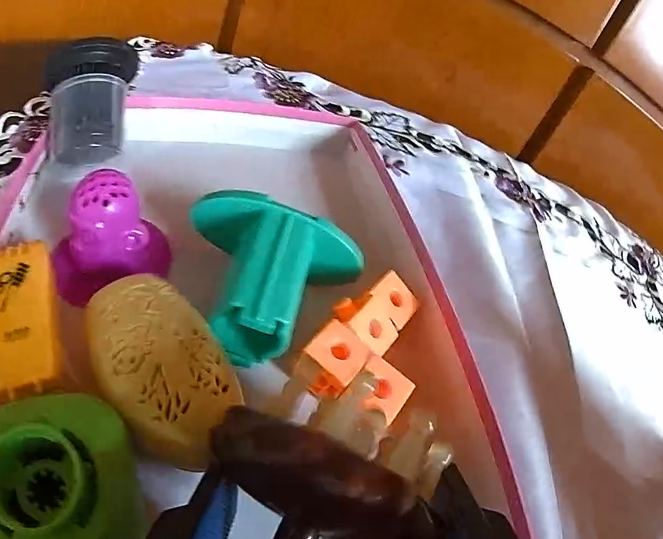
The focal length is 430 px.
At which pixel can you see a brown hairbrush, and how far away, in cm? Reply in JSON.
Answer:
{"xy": [328, 478], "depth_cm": 7.9}

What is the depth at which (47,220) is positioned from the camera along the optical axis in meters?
0.179

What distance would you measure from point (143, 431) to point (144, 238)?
0.082 m

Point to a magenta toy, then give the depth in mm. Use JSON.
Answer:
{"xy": [109, 234], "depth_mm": 149}

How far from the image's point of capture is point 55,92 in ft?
0.585

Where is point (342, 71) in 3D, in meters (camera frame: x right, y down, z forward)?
(0.012, -0.227, 0.450)

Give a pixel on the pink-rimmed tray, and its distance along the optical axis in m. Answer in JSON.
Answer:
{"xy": [446, 318], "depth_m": 0.171}

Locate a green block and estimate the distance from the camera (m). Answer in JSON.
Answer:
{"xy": [50, 485], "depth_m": 0.083}

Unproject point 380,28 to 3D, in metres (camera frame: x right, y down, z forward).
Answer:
(0.051, -0.266, 0.411)

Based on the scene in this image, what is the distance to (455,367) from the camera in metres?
0.160

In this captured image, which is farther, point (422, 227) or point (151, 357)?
point (422, 227)

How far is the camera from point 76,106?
181 millimetres

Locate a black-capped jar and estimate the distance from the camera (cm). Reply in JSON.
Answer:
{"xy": [88, 102], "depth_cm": 18.4}

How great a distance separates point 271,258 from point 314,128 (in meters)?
0.147

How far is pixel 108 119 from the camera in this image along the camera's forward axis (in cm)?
19.2

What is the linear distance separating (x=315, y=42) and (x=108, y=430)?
0.445 meters

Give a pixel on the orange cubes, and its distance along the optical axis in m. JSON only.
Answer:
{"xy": [370, 332], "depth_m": 0.166}

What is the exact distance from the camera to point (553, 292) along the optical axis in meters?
0.281

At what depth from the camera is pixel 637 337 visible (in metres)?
0.306

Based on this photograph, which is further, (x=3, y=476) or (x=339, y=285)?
(x=339, y=285)

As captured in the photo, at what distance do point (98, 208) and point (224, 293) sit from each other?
0.059 metres

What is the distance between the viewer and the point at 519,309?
0.826ft
